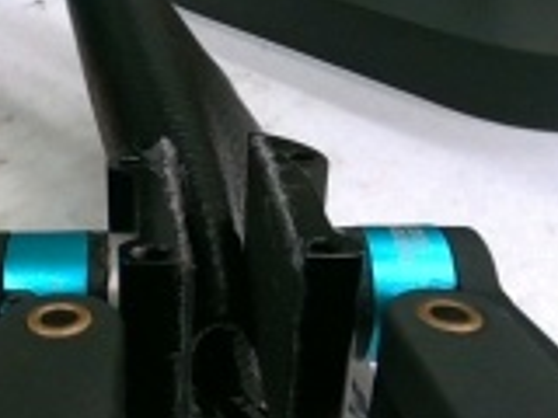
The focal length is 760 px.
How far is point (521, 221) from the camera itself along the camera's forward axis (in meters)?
0.252

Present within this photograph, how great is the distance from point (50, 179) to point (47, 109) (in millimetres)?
51

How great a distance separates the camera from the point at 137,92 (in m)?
0.155

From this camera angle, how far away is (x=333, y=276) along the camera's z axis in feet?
0.286

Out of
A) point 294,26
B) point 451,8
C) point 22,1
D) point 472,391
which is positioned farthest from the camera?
point 22,1

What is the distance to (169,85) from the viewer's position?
0.154 meters

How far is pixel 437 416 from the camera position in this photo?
0.068 meters

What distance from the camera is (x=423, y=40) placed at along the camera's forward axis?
0.290m

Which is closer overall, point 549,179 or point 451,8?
point 549,179

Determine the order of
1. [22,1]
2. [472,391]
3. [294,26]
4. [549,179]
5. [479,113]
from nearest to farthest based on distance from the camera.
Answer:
[472,391] < [549,179] < [479,113] < [294,26] < [22,1]

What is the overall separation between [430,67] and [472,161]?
42mm

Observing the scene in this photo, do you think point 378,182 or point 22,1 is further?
point 22,1

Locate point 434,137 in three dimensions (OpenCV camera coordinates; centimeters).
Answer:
(5.4, -2.5, 28.6)

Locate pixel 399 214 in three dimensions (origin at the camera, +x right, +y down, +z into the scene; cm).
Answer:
(3.7, 0.2, 25.5)

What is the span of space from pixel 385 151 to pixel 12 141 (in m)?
0.146

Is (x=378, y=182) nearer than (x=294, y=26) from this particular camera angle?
Yes

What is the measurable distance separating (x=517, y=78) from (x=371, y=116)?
0.052 meters

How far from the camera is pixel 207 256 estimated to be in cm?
10.9

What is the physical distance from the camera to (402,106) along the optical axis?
30.3 centimetres

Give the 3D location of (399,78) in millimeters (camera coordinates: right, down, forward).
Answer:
(45, -50, 307)

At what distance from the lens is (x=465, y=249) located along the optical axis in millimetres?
94

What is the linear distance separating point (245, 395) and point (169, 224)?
0.092 feet

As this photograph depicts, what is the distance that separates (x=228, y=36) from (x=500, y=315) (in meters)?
0.289
